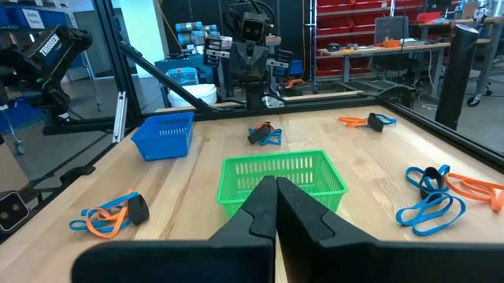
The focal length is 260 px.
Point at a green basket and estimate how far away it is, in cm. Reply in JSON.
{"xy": [307, 166], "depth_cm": 38.7}
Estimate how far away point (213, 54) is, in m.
0.518
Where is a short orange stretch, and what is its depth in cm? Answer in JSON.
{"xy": [485, 188], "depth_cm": 34.8}
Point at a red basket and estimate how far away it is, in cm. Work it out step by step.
Location: (333, 26)
Edge pixels: (317, 27), (351, 24)
Size in the image = sqrt((351 - 317)^2 + (27 - 24)^2) = 34 px
Actual size: about 48.1 cm
Depth = focal length * actual size / size in the image = 260 * 48.1 / 34 = 367.8 cm
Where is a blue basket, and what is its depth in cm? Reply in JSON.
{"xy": [161, 137], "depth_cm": 50.3}
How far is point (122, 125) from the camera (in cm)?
67.9
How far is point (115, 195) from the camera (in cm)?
42.0
